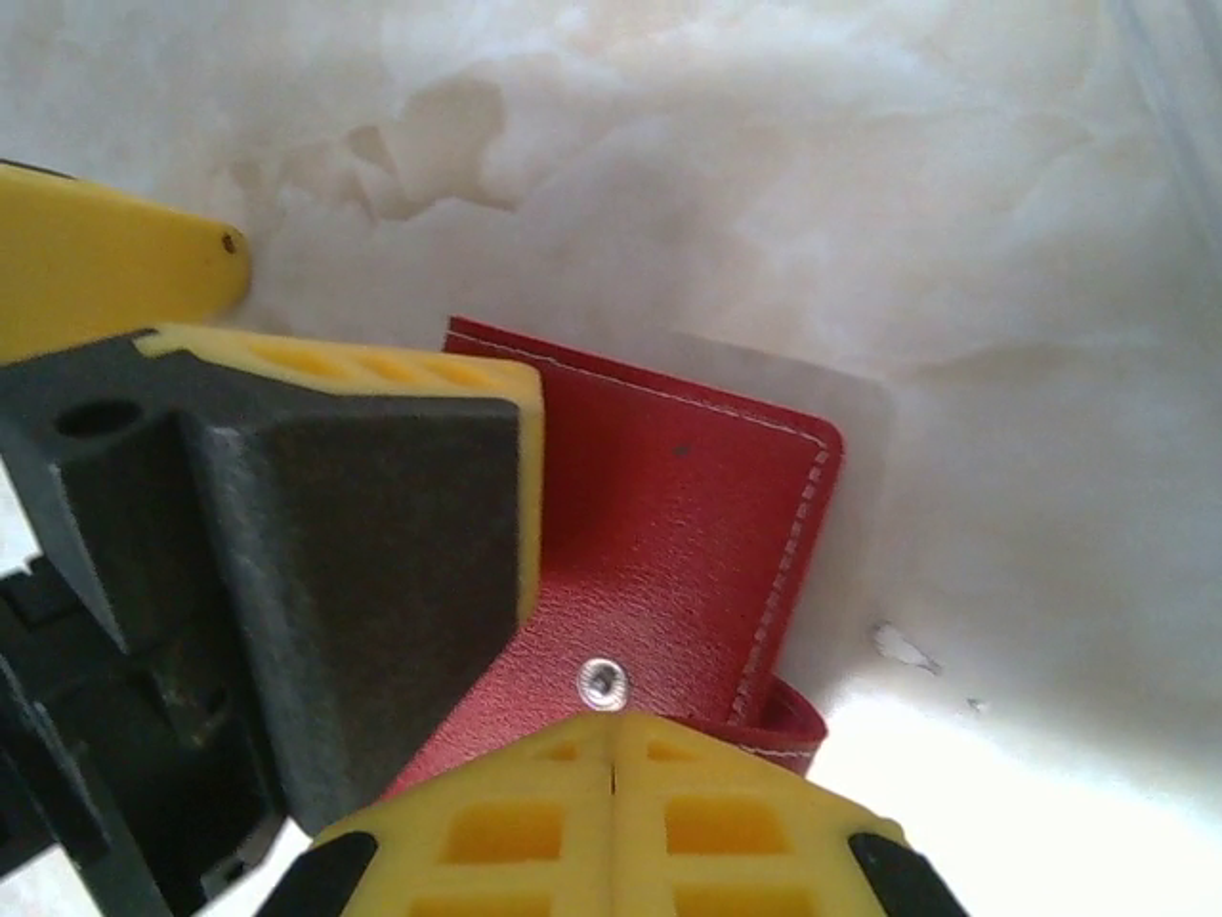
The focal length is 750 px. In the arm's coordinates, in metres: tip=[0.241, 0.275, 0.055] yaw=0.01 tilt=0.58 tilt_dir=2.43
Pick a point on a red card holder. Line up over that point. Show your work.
Red card holder: pixel (684, 491)
Where the gripper would land: (700, 671)
Offset right in the image ≈ -0.004 m
Offset up in the image ≈ 0.029 m
Image right, in the arm's axes = (cos(yaw), sin(yaw)) = (cos(0.01), sin(0.01)) = (1.000, 0.010)
Image up, in the arm's axes = (-sin(yaw), cos(yaw)) = (-0.010, 1.000)
Move = offset right × image right + offset up × image up = -0.004 × (1.000, 0.010) + 0.029 × (-0.010, 1.000) = (-0.004, 0.029) m
New position = tip + move = (0.241, 0.275) + (-0.004, 0.029) = (0.237, 0.304) m
Distance to move = √((-0.004)² + 0.029²) = 0.029 m
Lined up to begin with (within 0.02 m)? 0.029 ≥ 0.02, so no
